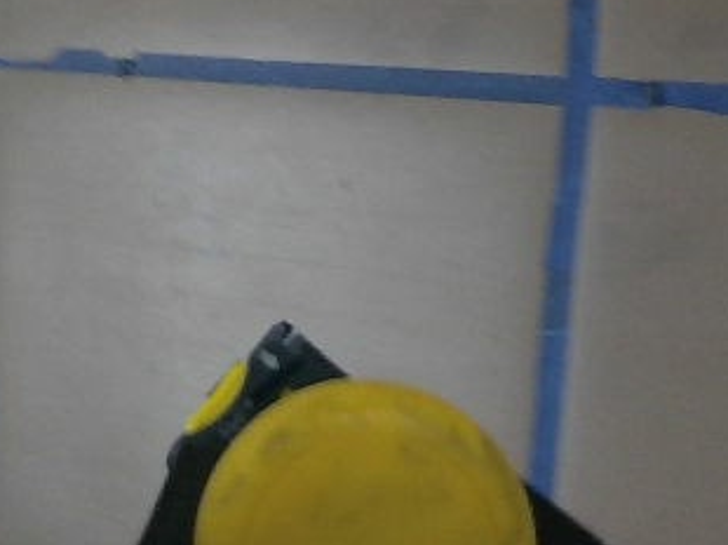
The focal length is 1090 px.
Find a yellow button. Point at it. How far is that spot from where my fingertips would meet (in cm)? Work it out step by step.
Where the fingertips would meet: pixel (338, 506), depth ≈ 16.0 cm
Yellow button: pixel (365, 534), depth ≈ 11.9 cm
Forward = object depth - fingertip depth = 11.9 - 16.0 = -4.1 cm
Right of the fingertips ≈ 0.0 cm
Down from the fingertips ≈ -1.2 cm
Total distance = sqrt(forward^2 + right^2 + down^2) = sqrt((-4.1)^2 + 0.0^2 + (-1.2)^2) = 4.3 cm
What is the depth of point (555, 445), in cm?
38.3
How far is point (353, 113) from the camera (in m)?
0.41
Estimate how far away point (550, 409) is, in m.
0.38
